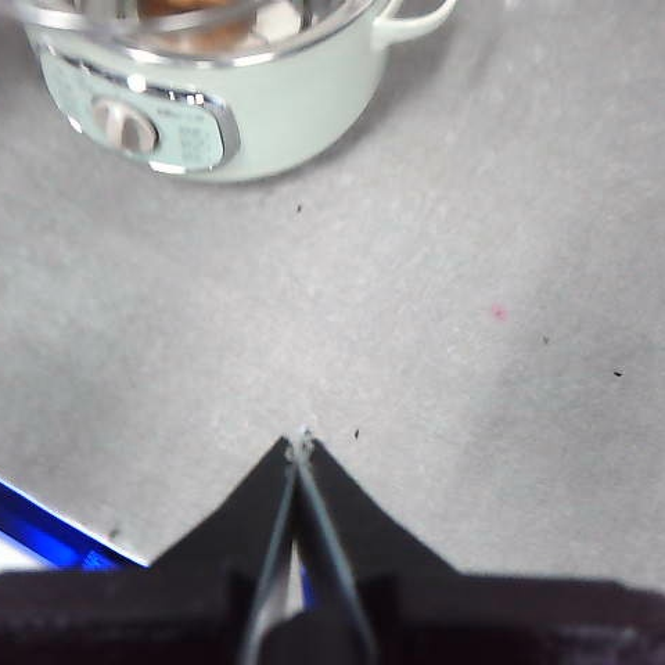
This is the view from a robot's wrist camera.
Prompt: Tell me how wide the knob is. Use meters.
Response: ~0.026 metres

